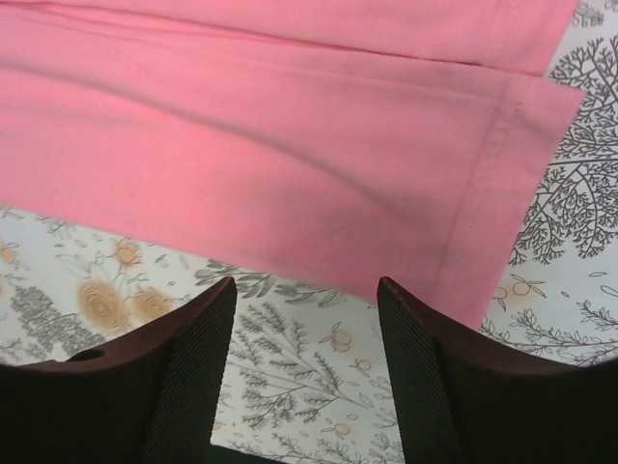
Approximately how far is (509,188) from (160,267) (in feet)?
0.603

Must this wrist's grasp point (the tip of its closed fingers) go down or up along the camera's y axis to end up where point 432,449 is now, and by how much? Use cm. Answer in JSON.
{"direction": "down", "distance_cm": 2.9}

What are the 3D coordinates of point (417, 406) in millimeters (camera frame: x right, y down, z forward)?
(28, 43, 96)

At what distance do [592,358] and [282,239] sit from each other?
15.1 centimetres

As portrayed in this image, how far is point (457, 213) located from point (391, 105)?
0.052 metres

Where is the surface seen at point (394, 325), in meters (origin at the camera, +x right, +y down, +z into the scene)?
(0.027, 0.028, 0.121)

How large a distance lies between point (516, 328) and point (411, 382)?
3.87 inches

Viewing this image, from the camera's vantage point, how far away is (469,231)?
0.526 feet

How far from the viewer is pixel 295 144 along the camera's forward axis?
0.167 meters

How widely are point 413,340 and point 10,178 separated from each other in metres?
0.252

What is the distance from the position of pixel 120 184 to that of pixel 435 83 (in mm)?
165

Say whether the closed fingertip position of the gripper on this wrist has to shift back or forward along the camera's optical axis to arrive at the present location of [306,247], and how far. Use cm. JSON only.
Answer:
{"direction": "forward", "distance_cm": 3.8}

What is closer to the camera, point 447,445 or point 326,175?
point 447,445

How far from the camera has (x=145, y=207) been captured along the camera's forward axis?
8.10 inches

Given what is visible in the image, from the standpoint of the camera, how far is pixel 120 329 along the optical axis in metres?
0.253

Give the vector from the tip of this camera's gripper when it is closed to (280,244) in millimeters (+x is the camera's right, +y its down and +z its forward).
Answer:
(-13, -15, 41)

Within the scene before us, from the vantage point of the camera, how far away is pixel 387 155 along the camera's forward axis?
158 mm

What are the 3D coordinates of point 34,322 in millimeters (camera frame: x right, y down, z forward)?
(-204, 64, 279)

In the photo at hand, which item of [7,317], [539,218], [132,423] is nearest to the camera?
[132,423]

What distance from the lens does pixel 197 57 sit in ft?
0.539

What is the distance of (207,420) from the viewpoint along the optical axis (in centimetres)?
10.9

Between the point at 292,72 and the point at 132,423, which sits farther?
the point at 292,72

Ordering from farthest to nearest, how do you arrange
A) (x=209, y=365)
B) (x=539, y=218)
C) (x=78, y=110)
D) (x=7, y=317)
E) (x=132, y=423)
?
(x=7, y=317) → (x=78, y=110) → (x=539, y=218) → (x=209, y=365) → (x=132, y=423)

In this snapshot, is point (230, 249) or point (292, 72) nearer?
point (292, 72)

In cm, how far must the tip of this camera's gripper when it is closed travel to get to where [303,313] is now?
5.9

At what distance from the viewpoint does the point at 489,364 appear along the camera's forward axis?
65mm

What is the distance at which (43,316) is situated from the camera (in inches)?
10.72
